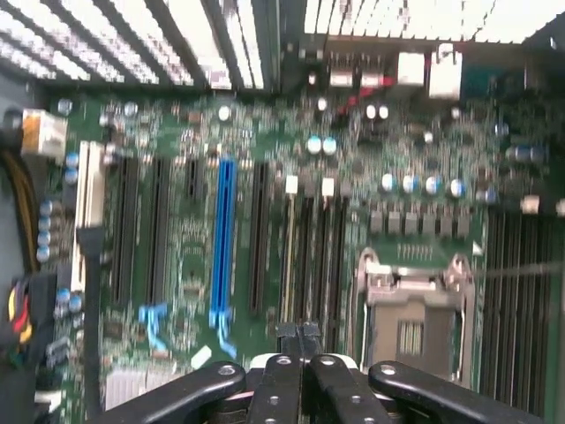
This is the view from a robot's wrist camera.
the motherboard at pixel (x=194, y=291) range from camera = 213mm.
depth reading for the spot at pixel (x=348, y=324) = 210mm.
line length the CPU socket at pixel (x=410, y=299) to the motherboard at pixel (x=194, y=291) = 131mm.
